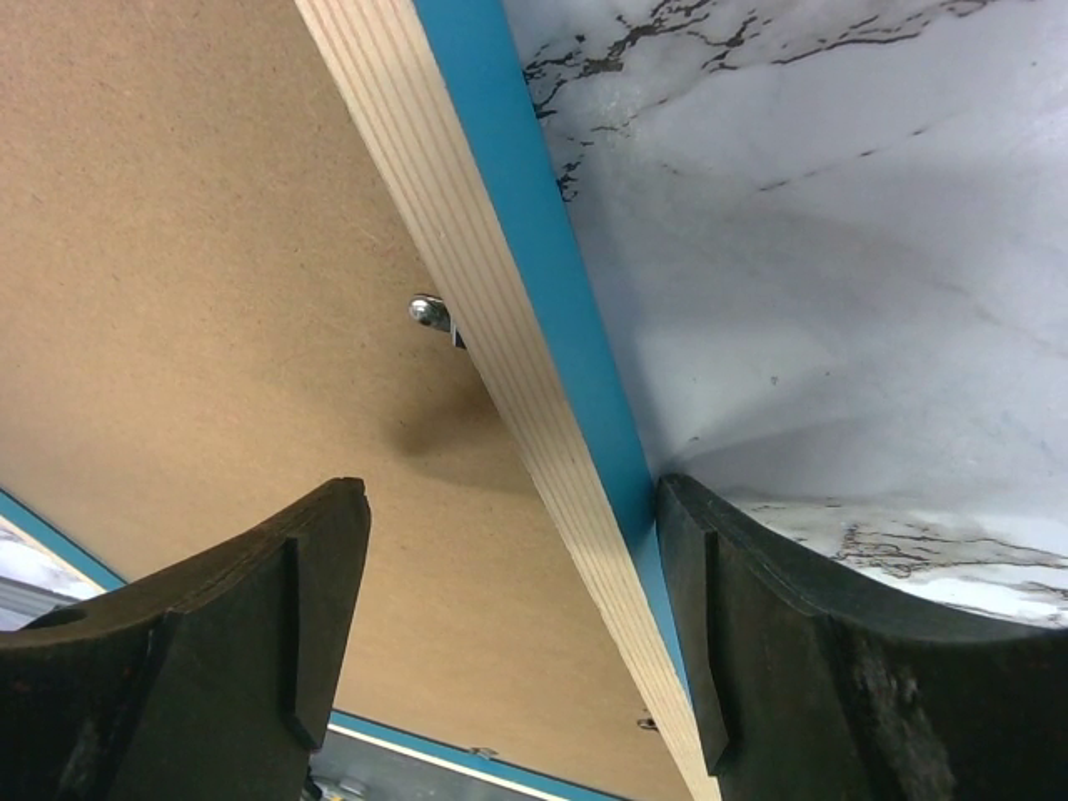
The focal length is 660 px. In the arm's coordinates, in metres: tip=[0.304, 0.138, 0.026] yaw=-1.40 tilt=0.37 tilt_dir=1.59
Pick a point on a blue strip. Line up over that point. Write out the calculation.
Blue strip: at (469, 34)
Where the gripper would land: (525, 462)
Error right in the image ≈ -0.003 m
Error up in the image ≈ 0.093 m
Image right, in the arm's axes = (cos(yaw), sin(yaw)) = (cos(-1.40), sin(-1.40)) = (0.170, -0.985)
Image up, in the arm's axes = (-sin(yaw), cos(yaw)) = (0.985, 0.170)
Move = error right × image right + error up × image up = -0.003 × (0.170, -0.985) + 0.093 × (0.985, 0.170) = (0.091, 0.019) m
Target = tip + move = (0.304, 0.138) + (0.091, 0.019) = (0.395, 0.157) m
Distance to move = √(0.091² + 0.019²) = 0.093 m
Lined up to begin with (within 0.02 m)? 0.093 ≥ 0.02, so no
